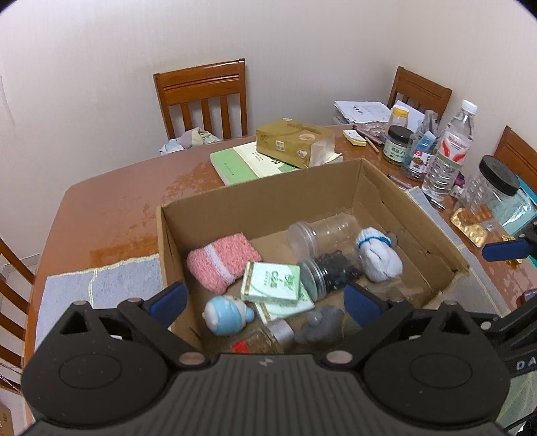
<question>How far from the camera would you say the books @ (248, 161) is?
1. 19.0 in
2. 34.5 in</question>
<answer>1. 19.0 in</answer>
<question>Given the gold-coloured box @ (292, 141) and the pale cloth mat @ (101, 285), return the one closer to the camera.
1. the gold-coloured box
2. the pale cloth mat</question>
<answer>2. the pale cloth mat</answer>
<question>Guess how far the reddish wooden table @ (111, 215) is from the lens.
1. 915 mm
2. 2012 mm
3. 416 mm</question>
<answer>3. 416 mm</answer>
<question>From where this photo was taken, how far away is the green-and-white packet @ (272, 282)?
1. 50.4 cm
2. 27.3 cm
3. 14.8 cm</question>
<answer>2. 27.3 cm</answer>
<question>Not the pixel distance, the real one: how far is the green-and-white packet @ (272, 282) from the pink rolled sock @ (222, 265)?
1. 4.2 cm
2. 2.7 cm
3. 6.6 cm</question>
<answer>3. 6.6 cm</answer>
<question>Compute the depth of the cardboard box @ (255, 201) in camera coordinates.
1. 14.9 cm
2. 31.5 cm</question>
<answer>2. 31.5 cm</answer>
